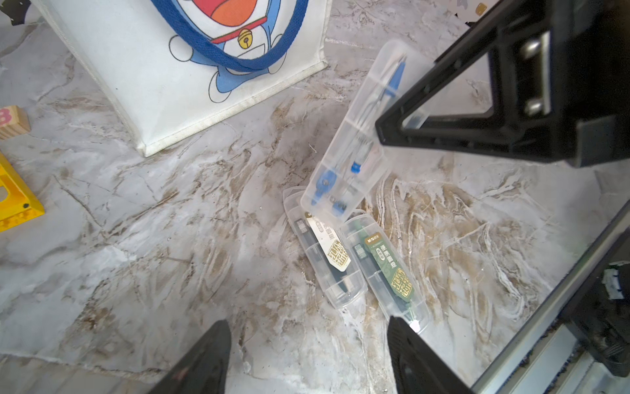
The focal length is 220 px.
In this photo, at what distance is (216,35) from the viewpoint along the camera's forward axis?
0.746 feet

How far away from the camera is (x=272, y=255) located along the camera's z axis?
0.248 meters

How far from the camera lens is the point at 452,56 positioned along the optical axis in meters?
0.106

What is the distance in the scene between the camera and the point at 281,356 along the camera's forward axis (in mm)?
211

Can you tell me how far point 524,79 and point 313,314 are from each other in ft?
0.735

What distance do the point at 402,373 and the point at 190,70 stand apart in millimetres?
310

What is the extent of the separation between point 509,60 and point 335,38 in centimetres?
40.7

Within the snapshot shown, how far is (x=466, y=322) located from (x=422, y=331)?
5.5 cm

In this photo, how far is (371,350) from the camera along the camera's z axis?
0.222 meters

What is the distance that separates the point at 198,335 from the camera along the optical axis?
21.0cm

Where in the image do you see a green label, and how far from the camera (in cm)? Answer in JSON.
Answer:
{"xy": [385, 270], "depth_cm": 23.7}

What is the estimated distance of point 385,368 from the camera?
8.53 inches

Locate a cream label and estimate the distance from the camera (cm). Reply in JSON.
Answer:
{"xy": [337, 252], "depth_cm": 23.9}

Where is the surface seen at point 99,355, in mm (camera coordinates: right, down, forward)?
(-188, 125, 196)

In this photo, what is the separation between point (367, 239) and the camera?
0.816ft

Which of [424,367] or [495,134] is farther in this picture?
[495,134]

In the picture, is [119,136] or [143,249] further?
[119,136]

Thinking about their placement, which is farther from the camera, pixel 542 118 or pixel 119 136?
pixel 119 136

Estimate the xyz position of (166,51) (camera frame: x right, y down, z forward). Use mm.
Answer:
(-144, -144, 221)
